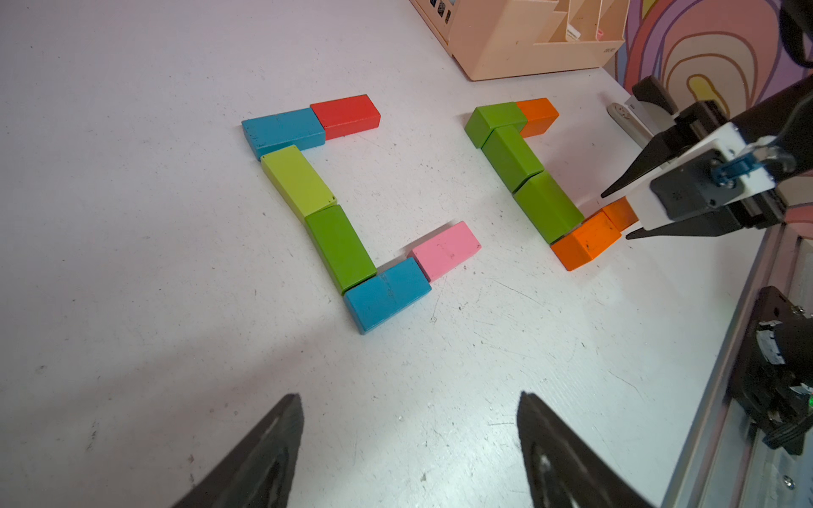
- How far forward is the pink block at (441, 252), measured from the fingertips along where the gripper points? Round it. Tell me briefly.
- That'd be 14 cm.
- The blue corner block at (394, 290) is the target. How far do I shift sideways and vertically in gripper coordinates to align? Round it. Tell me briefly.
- Move 1 cm to the left and 3 cm down.
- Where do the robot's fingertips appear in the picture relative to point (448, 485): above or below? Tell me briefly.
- The robot's fingertips appear above point (448, 485) in the picture.
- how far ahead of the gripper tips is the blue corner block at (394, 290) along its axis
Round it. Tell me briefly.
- Estimated 11 cm.
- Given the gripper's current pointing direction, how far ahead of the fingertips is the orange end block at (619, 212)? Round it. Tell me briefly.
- About 21 cm along the axis.
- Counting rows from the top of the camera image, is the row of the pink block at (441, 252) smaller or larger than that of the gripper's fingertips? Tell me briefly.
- The row number is smaller for the pink block at (441, 252).
